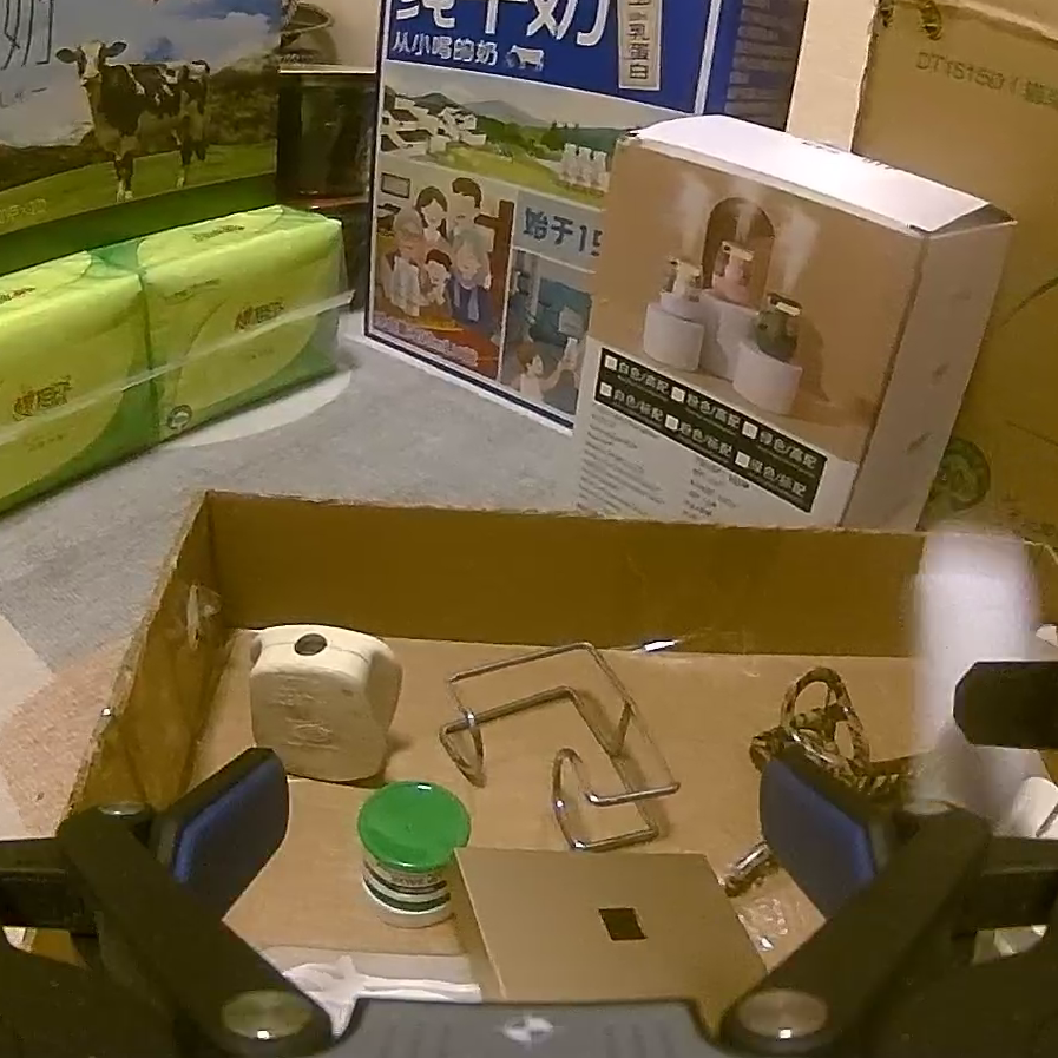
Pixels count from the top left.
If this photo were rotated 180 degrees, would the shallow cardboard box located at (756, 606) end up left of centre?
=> yes
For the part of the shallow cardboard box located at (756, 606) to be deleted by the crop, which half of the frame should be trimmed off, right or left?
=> right
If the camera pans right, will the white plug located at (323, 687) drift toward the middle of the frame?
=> no
